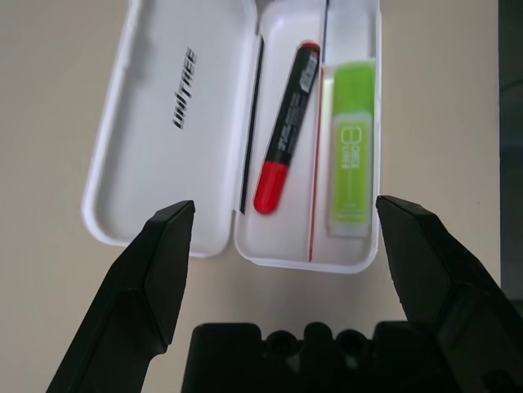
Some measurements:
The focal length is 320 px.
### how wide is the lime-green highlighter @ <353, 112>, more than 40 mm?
No

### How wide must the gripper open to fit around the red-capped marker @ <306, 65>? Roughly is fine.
16 mm

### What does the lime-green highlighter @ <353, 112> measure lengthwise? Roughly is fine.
116 mm

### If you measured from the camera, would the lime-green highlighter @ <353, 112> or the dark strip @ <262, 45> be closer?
The lime-green highlighter

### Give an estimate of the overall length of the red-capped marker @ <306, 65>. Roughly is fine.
126 mm

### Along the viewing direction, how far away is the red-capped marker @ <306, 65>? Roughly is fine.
223 mm

